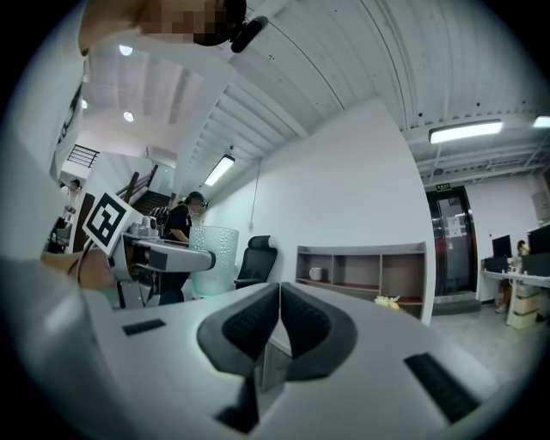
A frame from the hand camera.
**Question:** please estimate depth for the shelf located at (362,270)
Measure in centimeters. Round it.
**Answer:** 76 cm

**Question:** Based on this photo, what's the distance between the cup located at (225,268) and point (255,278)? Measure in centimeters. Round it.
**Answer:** 129 cm

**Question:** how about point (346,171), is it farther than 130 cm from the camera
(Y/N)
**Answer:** N

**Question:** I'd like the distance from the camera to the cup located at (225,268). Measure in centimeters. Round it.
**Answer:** 18 cm

